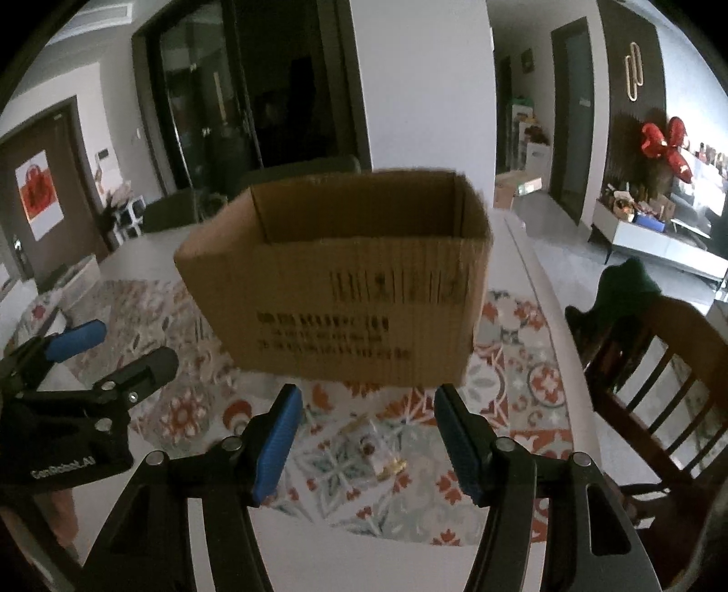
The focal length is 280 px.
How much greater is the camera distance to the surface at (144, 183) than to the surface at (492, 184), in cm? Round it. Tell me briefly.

By about 31 centimetres.

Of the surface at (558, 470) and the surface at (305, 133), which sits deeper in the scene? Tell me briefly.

It would be the surface at (305, 133).

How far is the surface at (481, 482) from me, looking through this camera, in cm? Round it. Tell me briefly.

Roughly 6 centimetres.

